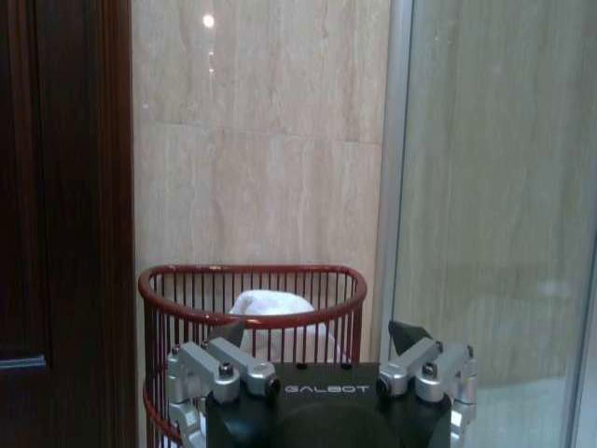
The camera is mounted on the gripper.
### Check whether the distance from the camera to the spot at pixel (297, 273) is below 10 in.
no

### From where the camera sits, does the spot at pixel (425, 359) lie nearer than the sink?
not in frame

